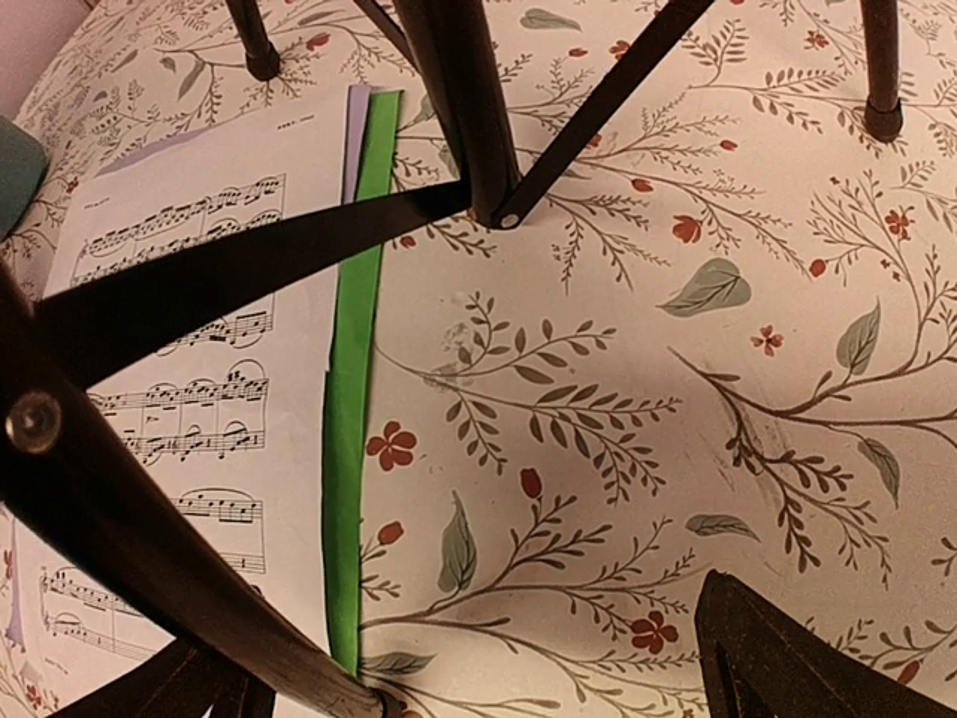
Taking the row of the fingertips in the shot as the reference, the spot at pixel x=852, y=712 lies below it.
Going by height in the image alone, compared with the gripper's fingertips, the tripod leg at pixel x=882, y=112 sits higher.
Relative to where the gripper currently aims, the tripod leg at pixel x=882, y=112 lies 16 cm right and 11 cm up.
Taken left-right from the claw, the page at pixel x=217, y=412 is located 10 cm left.
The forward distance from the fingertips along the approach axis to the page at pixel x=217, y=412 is 9 cm.
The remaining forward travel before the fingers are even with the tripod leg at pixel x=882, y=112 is 11 cm.
